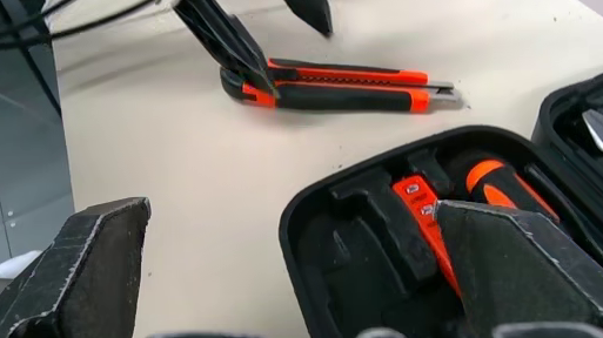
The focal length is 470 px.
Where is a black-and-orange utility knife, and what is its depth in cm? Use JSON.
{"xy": [316, 87], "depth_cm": 29.8}
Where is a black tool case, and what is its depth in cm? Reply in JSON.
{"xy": [363, 272], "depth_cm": 22.1}
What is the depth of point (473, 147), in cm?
24.7
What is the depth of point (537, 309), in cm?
6.8
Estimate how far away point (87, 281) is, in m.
0.07
